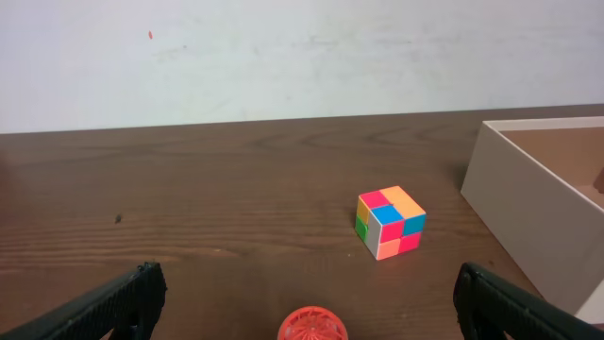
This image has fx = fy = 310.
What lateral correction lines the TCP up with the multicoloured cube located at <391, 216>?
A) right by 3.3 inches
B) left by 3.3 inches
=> A
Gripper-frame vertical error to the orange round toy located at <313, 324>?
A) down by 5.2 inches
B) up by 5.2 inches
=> A
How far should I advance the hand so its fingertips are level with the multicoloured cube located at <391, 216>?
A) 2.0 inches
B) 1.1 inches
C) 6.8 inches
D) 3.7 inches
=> C
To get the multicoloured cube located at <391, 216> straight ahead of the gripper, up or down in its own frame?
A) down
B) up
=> A
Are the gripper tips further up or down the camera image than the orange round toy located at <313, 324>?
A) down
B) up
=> B
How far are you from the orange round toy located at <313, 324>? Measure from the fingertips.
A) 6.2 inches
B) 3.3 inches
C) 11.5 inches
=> A
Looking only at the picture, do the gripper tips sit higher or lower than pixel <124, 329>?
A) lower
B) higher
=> B
